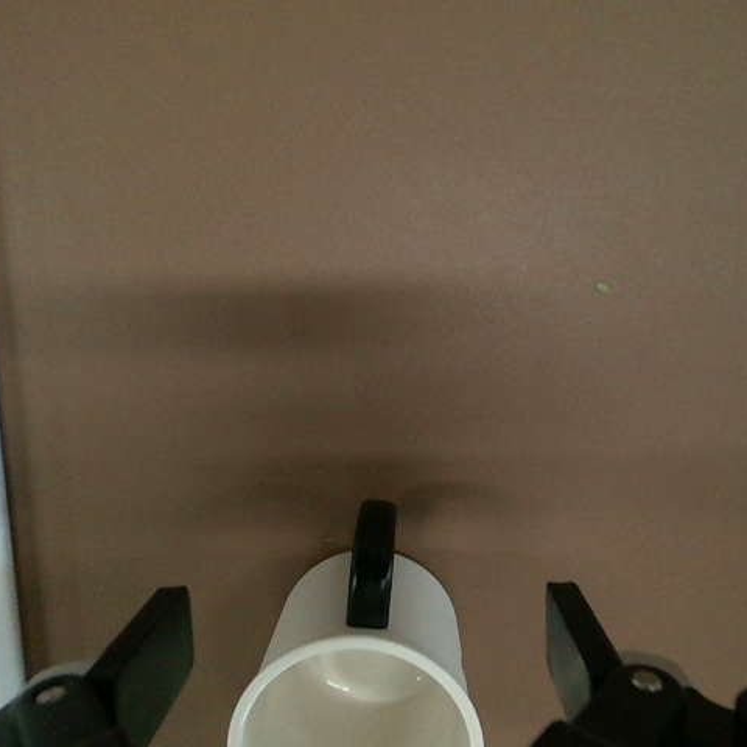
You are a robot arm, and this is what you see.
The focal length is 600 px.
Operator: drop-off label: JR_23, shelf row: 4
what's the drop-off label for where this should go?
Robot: JR_23
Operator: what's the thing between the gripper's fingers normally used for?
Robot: drinking hot drinks like coffee or tea
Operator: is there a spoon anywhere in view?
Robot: no
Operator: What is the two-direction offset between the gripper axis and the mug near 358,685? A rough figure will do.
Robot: Left 1 cm, down 11 cm.
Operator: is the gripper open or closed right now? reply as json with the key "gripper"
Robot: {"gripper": "open"}
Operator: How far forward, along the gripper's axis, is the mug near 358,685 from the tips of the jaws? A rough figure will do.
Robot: Roughly 13 cm.
